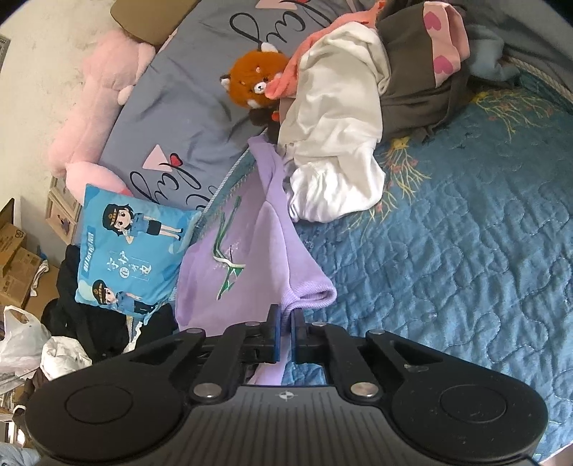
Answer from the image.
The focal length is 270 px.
(1) please estimate depth for the blue cartoon pillow located at (133, 247)
Measure in centimetres.
Solution: 72
(2) Give me the range from the camera to the orange plush toy located at (254, 77). Measure in centimetres.
Solution: 46
(3) Checking: how far is the white garment located at (337, 151) from my camera right now, in centimetres?
Solution: 32
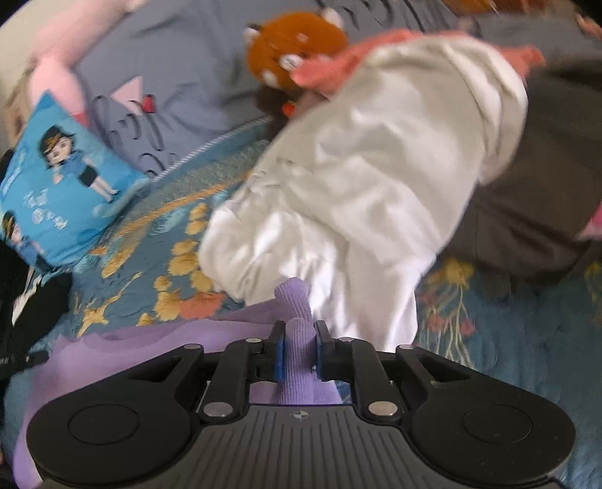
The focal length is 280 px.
(4) please estimate depth for the purple garment located at (295, 301)
Measure in centimetres.
Solution: 14
(5) Give me the range from the camera to the spot at pixel (492, 219). Measure in centimetres.
Solution: 15
(6) Checking: how far is the spot at pixel (349, 323) from my camera right now, in centimetres?
Solution: 17
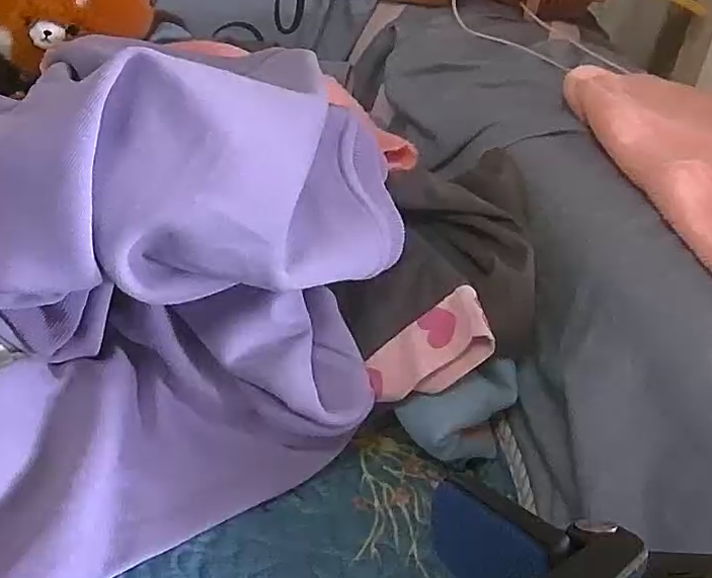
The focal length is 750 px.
(7) please estimate depth for the dark grey garment located at (464, 236)
Measure in centimetres.
Solution: 46
(8) Give me the range from the camera to the orange red-panda plush toy located at (69, 0). Measure in centimetres.
Solution: 54
(9) Checking: how far is the spot at pixel (584, 294) from my camera right now, in centimetres?
Solution: 44
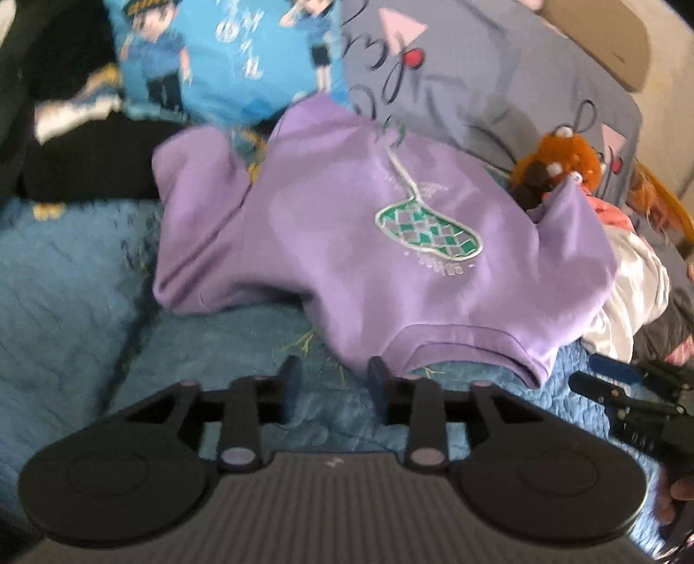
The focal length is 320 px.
(10) please estimate depth for the grey-blue printed pillow located at (499, 74)
Measure in centimetres.
Solution: 51
(11) Give me the range from the camera to the blue quilted bed cover located at (74, 286). Measure in centimetres.
Solution: 21
(12) Checking: how far is the blue cartoon-print cushion located at (226, 57) from my camera right now, in centimetres?
Solution: 36
